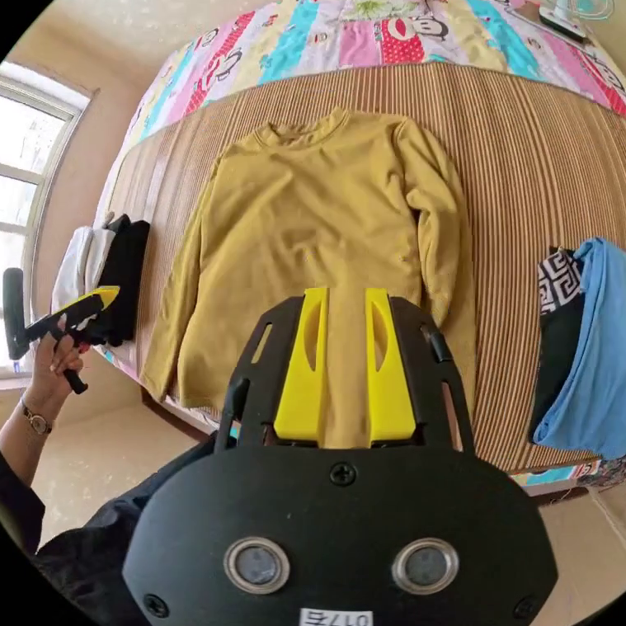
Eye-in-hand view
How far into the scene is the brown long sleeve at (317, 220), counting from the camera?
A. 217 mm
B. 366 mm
B
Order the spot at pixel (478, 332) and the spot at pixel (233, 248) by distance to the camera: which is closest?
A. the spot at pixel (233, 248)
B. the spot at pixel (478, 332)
B
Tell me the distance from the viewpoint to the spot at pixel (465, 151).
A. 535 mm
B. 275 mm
B
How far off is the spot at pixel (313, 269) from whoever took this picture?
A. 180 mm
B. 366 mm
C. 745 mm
B
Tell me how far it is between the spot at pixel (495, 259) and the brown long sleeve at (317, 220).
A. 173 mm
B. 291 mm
B
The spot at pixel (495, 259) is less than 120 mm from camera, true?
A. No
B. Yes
A
